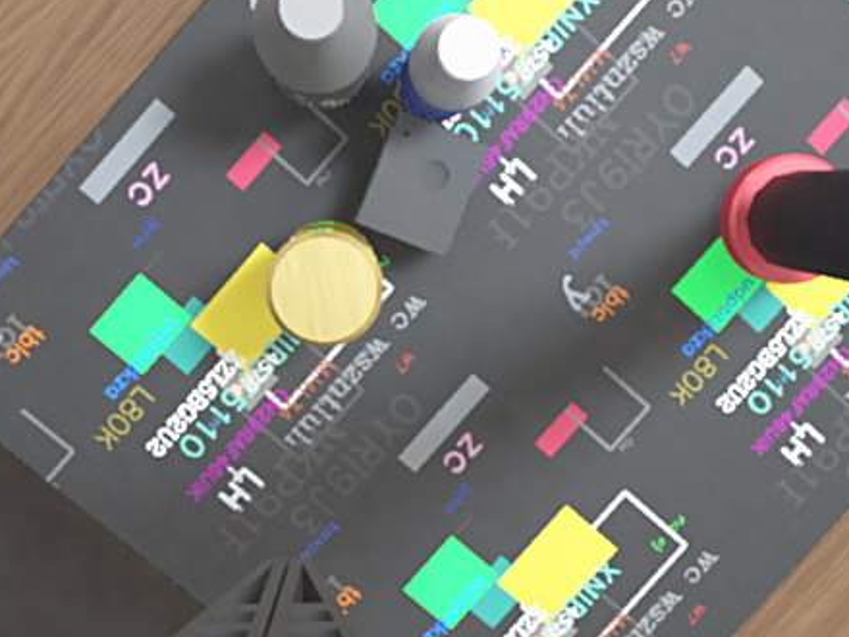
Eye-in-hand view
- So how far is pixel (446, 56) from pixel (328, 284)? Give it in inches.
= 5.5
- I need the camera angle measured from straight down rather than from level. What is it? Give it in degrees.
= 10
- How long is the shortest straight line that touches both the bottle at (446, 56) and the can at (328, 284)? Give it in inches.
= 3.4
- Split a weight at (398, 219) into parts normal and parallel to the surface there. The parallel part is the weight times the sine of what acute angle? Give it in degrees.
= 0
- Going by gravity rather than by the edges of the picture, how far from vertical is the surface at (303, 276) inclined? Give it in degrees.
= 90
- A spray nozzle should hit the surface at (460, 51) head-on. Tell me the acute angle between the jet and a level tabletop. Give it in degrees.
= 90
